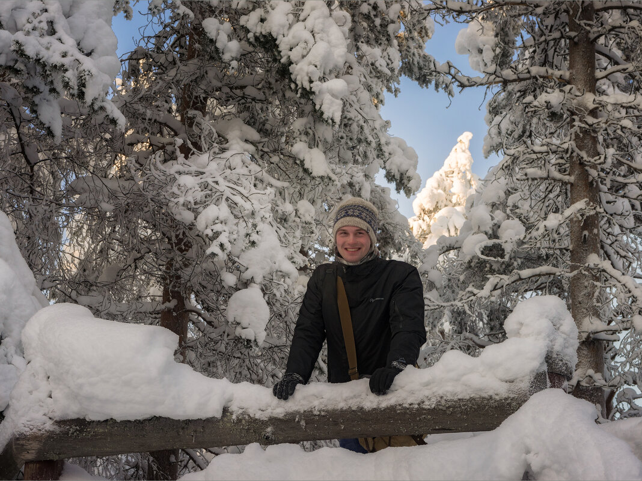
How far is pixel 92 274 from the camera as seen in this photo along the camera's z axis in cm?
695

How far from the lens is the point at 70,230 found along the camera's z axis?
20.7ft

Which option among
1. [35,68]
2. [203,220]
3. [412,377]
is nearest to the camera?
[412,377]

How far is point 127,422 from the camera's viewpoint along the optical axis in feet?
7.76

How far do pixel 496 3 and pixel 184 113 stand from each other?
16.0ft

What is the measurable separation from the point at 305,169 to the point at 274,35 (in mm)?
1832

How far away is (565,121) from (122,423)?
24.0 feet

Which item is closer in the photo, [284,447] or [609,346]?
[284,447]

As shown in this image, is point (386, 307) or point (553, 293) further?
point (553, 293)

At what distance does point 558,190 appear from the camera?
8.93 metres

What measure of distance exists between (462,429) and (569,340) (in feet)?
2.06

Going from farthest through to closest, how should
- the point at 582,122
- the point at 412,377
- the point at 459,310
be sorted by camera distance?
1. the point at 459,310
2. the point at 582,122
3. the point at 412,377

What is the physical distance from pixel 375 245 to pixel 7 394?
2.33 m

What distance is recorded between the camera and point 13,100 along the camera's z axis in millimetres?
4901

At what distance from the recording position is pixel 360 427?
232 cm

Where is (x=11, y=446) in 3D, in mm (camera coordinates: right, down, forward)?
(-1442, 961, 2349)

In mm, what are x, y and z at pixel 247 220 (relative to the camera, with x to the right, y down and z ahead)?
(-803, -216, 5504)

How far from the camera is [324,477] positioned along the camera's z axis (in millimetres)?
2186

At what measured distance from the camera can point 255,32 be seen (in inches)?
246

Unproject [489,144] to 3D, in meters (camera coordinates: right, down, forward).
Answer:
(4.51, -2.58, 13.58)

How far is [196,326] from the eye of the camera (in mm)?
7890

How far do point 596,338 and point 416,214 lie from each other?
25816 millimetres

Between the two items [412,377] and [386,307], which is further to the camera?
[386,307]
